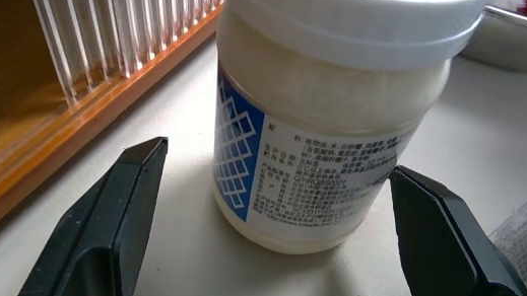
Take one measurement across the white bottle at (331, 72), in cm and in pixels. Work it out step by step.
Real span: about 5.2 cm
Edge pixels: (220, 62), (445, 83)
Span in pixels = sqrt((445 - 220)^2 + (83 - 62)^2) = 226 px
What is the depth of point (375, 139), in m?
0.088
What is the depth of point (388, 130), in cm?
8.7
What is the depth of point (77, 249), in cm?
6.7
